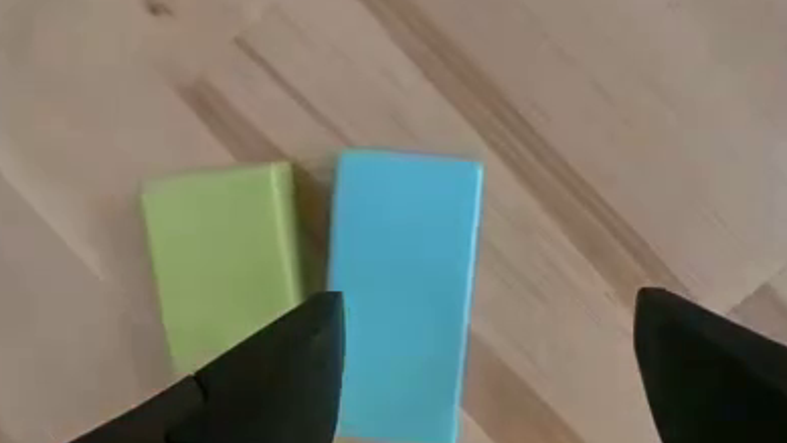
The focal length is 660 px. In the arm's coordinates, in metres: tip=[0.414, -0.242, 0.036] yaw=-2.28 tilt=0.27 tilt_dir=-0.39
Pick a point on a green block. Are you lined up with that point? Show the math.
Green block: at (223, 261)
Where the gripper would land: (498, 269)
Offset right in the picture ≈ -0.056 m
Offset up in the picture ≈ 0.004 m
Picture right, in the arm's axes = (cos(yaw), sin(yaw)) = (cos(-2.28), sin(-2.28)) = (-0.651, -0.759)
Picture up, in the arm's axes = (-sin(yaw), cos(yaw)) = (0.759, -0.651)
Move = offset right × picture right + offset up × picture up = -0.056 × (-0.651, -0.759) + 0.004 × (0.759, -0.651) = (0.039, 0.040) m
Target = tip + move = (0.414, -0.242) + (0.039, 0.040) = (0.453, -0.202) m
Distance to move = √(0.039² + 0.040²) = 0.056 m
Lined up (within 0.02 m)? 0.056 ≥ 0.02, so no
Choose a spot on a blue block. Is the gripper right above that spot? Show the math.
Blue block: at (405, 294)
Where the gripper would land: (498, 269)
Offset right in the picture ≈ -0.019 m
Offset up in the picture ≈ -0.003 m
Picture right, in the arm's axes = (cos(yaw), sin(yaw)) = (cos(-2.28), sin(-2.28)) = (-0.651, -0.759)
Picture up, in the arm's axes = (-sin(yaw), cos(yaw)) = (0.759, -0.651)
Move = offset right × picture right + offset up × picture up = -0.019 × (-0.651, -0.759) + (-0.003) × (0.759, -0.651) = (0.010, 0.016) m
Target = tip + move = (0.414, -0.242) + (0.010, 0.016) = (0.424, -0.226) m
Distance to move = √(0.010² + 0.016²) = 0.019 m
Lined up (within 0.02 m)? 0.019 < 0.02, so yes
